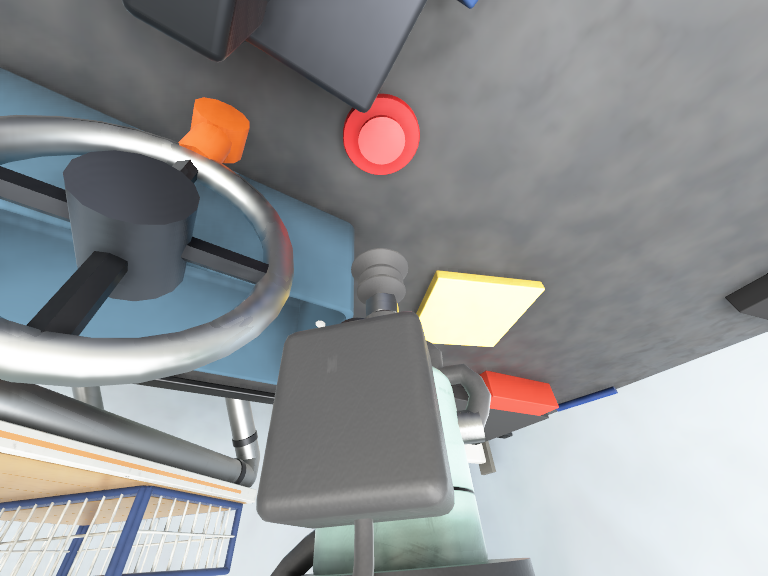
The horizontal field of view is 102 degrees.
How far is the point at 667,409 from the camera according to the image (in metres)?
1.061

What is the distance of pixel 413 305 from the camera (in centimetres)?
41.2

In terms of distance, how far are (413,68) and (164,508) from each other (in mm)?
848

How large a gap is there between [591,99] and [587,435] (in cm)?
141.4

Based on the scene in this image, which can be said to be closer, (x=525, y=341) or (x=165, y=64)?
(x=165, y=64)

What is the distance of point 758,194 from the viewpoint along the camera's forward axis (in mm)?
306

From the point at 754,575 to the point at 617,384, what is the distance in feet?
2.437

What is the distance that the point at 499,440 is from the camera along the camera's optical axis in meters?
1.571

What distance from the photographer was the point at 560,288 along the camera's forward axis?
402 mm

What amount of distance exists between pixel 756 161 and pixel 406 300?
356 mm

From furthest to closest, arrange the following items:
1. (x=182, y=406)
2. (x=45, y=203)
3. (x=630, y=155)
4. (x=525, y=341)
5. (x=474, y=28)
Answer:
1. (x=182, y=406)
2. (x=525, y=341)
3. (x=630, y=155)
4. (x=474, y=28)
5. (x=45, y=203)

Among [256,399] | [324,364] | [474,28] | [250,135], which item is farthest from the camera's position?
[256,399]

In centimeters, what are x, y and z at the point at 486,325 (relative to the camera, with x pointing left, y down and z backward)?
(-14.4, 5.3, -43.3)

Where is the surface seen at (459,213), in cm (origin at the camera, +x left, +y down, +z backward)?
(-7.4, -7.3, -30.4)

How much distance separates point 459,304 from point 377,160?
0.706ft

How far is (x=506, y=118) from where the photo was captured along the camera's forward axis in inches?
9.41

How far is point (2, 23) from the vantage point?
183 millimetres

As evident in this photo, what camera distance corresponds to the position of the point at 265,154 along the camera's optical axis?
25.0cm

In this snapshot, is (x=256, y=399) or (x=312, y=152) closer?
(x=312, y=152)

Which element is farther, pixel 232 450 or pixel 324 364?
pixel 232 450

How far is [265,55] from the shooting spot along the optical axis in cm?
20.1

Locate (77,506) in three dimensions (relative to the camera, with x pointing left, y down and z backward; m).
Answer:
(0.540, 0.385, -0.544)

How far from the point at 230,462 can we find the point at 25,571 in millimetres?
1208
